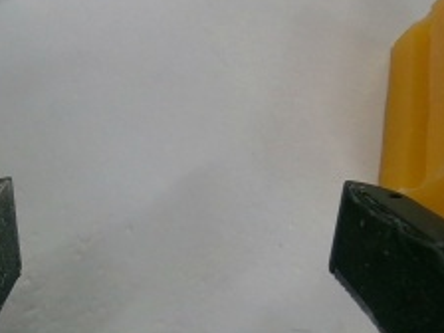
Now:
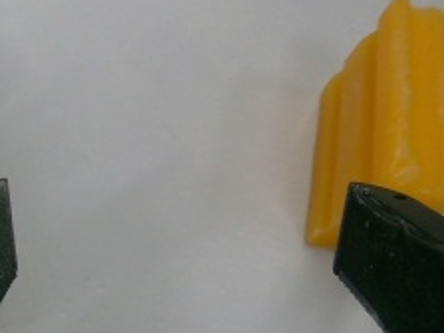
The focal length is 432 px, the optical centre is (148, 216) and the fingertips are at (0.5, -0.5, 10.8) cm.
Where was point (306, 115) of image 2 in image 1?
[377, 68]
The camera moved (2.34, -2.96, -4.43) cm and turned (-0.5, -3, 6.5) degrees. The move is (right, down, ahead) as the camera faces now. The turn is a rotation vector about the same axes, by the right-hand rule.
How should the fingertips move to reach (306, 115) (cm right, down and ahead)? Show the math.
Match in image 1: (377, 68)
Lens distortion: small
Corrected for the turn = (377, 68) rotated by (0.5, 3, -6.5) degrees = (388, 32)
Disparity in y = 32 - 115 = -83 px
Pixels from centre = 32 - 216 = -184 px
Depth = (focal length × move down - pixels from centre × move ahead) / disparity = (432 × (-2.96) - (-184) × (-4.43)) / (-83) = (-1278.72 - 815.12) / (-83) = -2093.84 / (-83) = 25.2 cm
Right of the camera = (x - centre x) × depth / focal length = (306 - 148) × 25.2 / 432 = 9.2 cm
Down from the camera = (y - centre y) × depth / focal length = (115 - 216) × 25.2 / 432 = -5.9 cm
From the fingertips = (right, down, depth) - fingertips = (9.2, -5.9, 25.2) - (0.5, -0.5, 10.8) = (8.7, -5.4, 14.4) cm
Between the fingers? no
